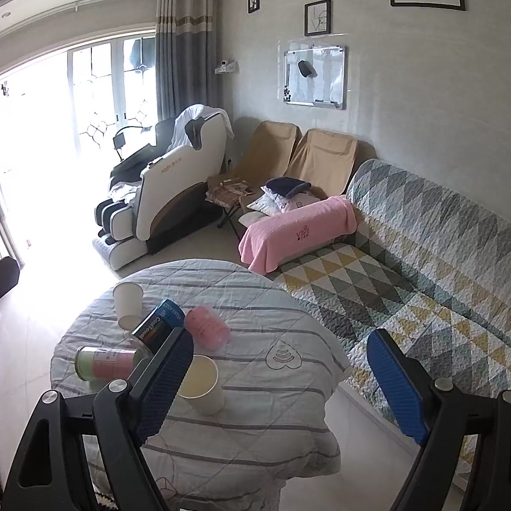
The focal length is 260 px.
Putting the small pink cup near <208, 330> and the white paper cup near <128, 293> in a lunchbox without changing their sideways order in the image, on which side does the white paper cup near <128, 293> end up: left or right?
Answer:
Left
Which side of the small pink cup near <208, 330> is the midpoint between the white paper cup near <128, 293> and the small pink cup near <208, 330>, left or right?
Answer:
Left
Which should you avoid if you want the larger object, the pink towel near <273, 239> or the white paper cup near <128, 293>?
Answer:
The white paper cup
